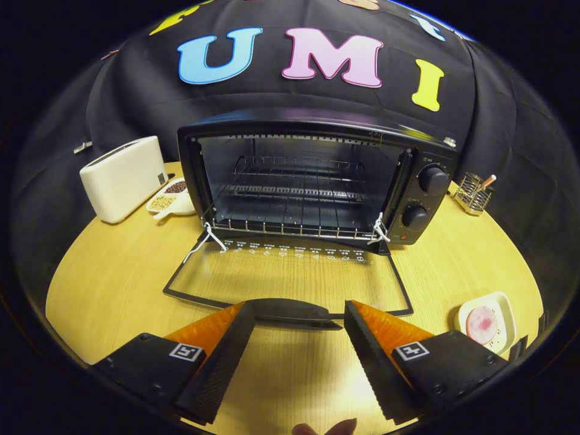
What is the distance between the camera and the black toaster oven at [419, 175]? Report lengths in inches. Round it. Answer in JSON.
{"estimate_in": 8}
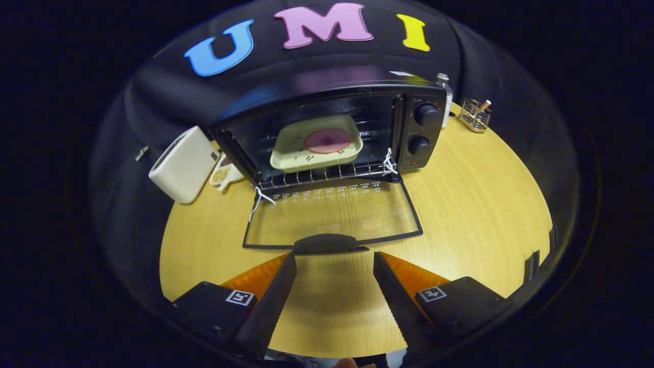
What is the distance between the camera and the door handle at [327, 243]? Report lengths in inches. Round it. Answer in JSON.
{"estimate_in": 9}
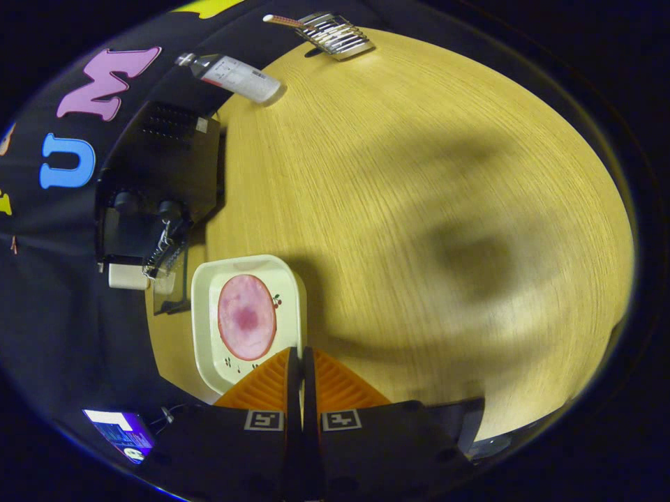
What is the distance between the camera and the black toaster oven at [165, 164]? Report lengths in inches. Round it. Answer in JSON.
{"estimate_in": 9}
